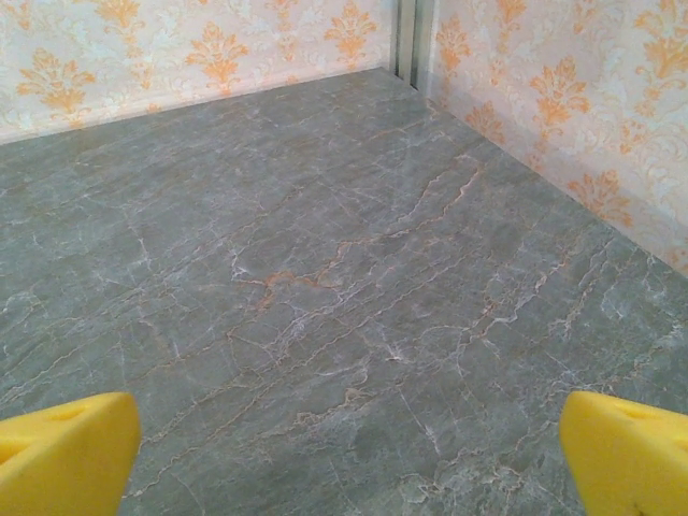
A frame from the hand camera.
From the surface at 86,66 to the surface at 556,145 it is 41.2 cm.
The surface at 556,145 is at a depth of 34.7 cm.
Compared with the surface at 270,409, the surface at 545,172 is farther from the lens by 18.4 cm.
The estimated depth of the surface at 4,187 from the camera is 31.3 cm.
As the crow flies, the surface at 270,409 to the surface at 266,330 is 4.2 cm.
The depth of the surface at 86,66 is 36.8 cm.
